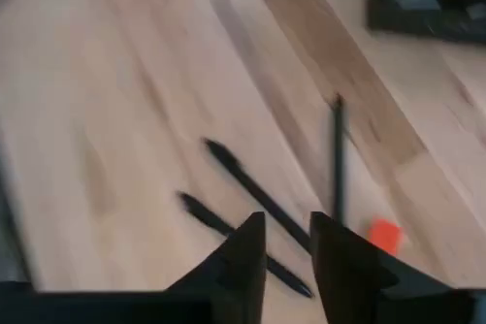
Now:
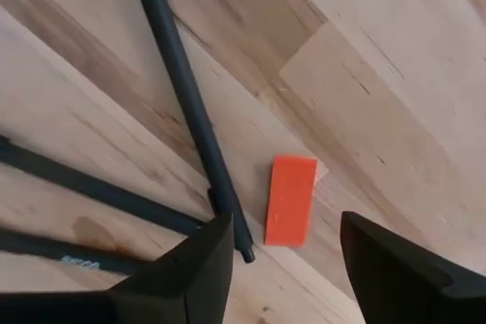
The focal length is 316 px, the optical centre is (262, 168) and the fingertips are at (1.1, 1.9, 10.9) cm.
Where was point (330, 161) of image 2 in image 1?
[413, 237]
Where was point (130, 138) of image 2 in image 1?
[299, 185]
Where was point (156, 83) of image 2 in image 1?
[326, 162]
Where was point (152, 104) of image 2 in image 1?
[319, 171]
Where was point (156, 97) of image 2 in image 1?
[322, 168]
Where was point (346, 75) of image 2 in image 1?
[437, 187]
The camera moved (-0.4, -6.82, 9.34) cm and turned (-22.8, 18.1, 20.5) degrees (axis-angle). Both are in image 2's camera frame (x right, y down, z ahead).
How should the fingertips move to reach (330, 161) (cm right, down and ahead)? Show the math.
In image 1: (413, 237)
Lens distortion: small
With the camera's turn undone = (413, 237) rotated by (22.8, -18.1, -20.5) degrees = (297, 74)
Parallax in y = 74 - 161 = -87 px
Pixels from centre = 74 - 168 = -94 px
Depth = (focal length × move down - pixels from centre × move ahead) / parallax = (316 × (-6.82) - (-94) × 9.34) / (-87) = (-2155.12 - (-877.96)) / (-87) = -1277.16 / (-87) = 14.7 cm
Right of the camera = (x - centre x) × depth / focal length = (330 - 262) × 14.7 / 316 = 3.2 cm
Down from the camera = (y - centre y) × depth / focal length = (161 - 168) × 14.7 / 316 = -0.3 cm
From the fingertips = (right, down, depth) - fingertips = (3.2, -0.3, 14.7) - (1.1, 1.9, 10.9) = (2.1, -2.2, 3.8) cm
Would the fingertips close on that exact spot? no
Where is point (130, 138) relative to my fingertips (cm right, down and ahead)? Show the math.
In image 1: (299, 185)
Lens distortion: small
With the camera's turn undone = (299, 185) rotated by (22.8, -18.1, -20.5) degrees = (178, 59)
Parallax in y = 59 - 138 = -79 px
Pixels from centre = 59 - 168 = -109 px
Depth = (focal length × move down - pixels from centre × move ahead) / parallax = (316 × (-6.82) - (-109) × 9.34) / (-79) = (-2155.12 - (-1018.06)) / (-79) = -1137.06 / (-79) = 14.4 cm
Right of the camera = (x - centre x) × depth / focal length = (130 - 262) × 14.4 / 316 = -6.0 cm
Down from the camera = (y - centre y) × depth / focal length = (138 - 168) × 14.4 / 316 = -1.4 cm
From the fingertips = (right, down, depth) - fingertips = (-6.0, -1.4, 14.4) - (1.1, 1.9, 10.9) = (-7.1, -3.3, 3.5) cm
Would the fingertips close on that exact spot? no
